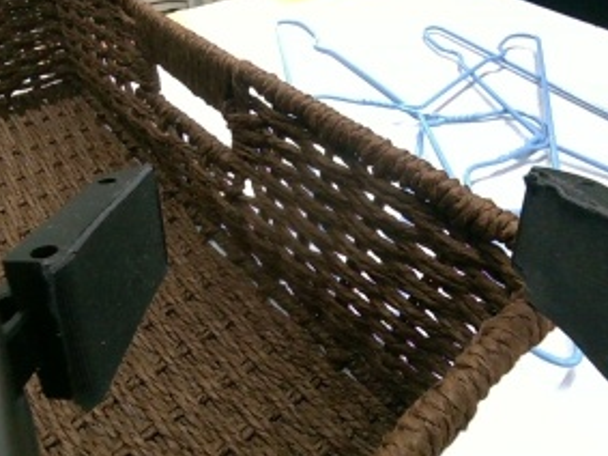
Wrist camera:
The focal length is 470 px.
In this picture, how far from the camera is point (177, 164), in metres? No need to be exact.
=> 0.27 m.
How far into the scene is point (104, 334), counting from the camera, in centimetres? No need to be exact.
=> About 8 cm from the camera.
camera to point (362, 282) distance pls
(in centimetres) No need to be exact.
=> 18 cm from the camera.
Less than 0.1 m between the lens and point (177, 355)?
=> No.
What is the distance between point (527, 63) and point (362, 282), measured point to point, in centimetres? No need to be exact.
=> ~40 cm
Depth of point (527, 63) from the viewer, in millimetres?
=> Looks like 467 mm.
